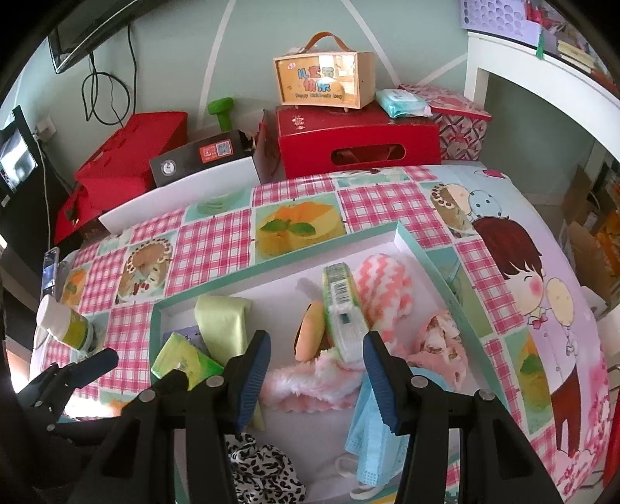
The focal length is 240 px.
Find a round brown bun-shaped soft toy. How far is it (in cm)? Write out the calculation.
Location: (308, 335)
Edge pixels: (302, 361), (320, 301)
Size in pixels = √((320 - 302)² + (361 - 301)²) = 63 px
Physical size ≈ 4.8 cm
Distance from the camera = focal length · physical size / size in pixels = 240 · 4.8 / 63 = 18.3 cm
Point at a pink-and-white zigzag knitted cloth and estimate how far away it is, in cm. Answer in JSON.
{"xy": [384, 287], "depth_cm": 18.6}
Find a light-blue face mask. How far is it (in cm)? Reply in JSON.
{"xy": [368, 438], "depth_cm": 12.7}
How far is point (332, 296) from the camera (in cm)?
14.7
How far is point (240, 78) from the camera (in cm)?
44.1
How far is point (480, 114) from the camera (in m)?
0.365
